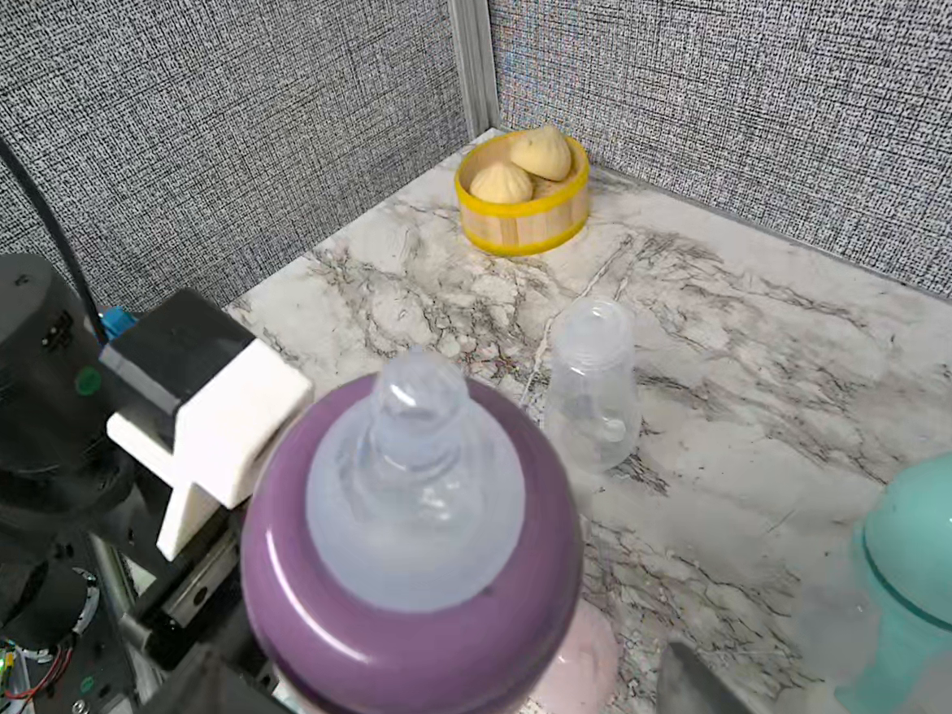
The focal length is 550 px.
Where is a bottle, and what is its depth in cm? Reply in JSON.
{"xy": [593, 402], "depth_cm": 39.9}
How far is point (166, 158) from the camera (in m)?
0.67
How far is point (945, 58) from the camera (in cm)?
43.9
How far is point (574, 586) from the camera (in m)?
0.10
